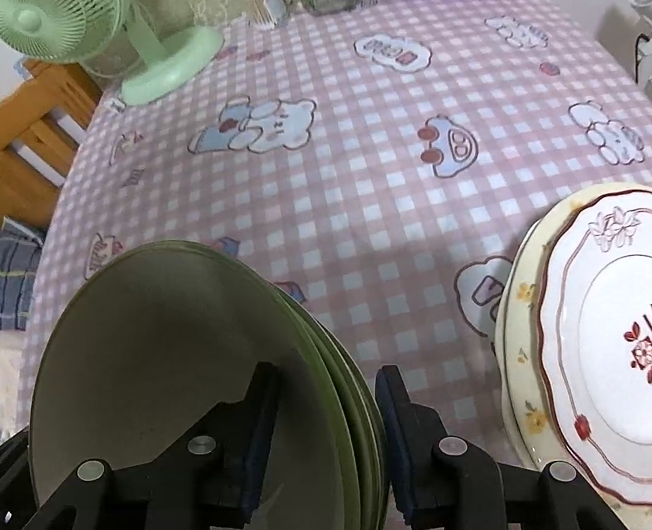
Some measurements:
Query: Please compare the pink checked worktop at (359, 159) and the spot at (149, 7) and say which is nearer to the camera.
A. the spot at (149, 7) B. the pink checked worktop at (359, 159)
Result: B.
Query: Looking at this photo, what's the depth of the spot at (510, 482)?
A. 7 centimeters B. 14 centimeters C. 10 centimeters
Result: A.
Query: Say which is nearer to the lens: the spot at (366, 328) or the spot at (322, 362).
A. the spot at (322, 362) B. the spot at (366, 328)
Result: A.
Query: Identify whichever of the spot at (346, 438) and the spot at (400, 157) lies farther from the camera.
A. the spot at (346, 438) B. the spot at (400, 157)
Result: B.
Query: In the actual world, the pink checked worktop at (359, 159) is how far from the spot at (346, 438)?
A. 24 centimeters B. 40 centimeters
Result: A.
Query: From where this photo was taken, how far away is the spot at (30, 289)?
A. 37 centimeters B. 126 centimeters C. 69 centimeters D. 20 centimeters
Result: C.
